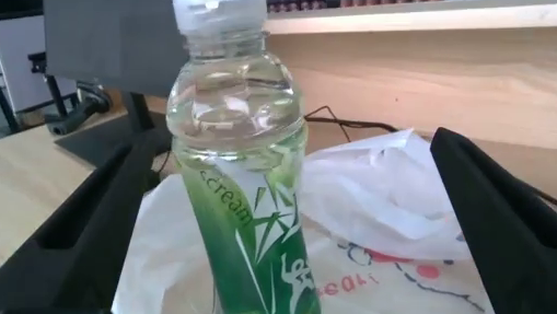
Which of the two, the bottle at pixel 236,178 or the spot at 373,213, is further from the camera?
The farther one is the spot at 373,213.
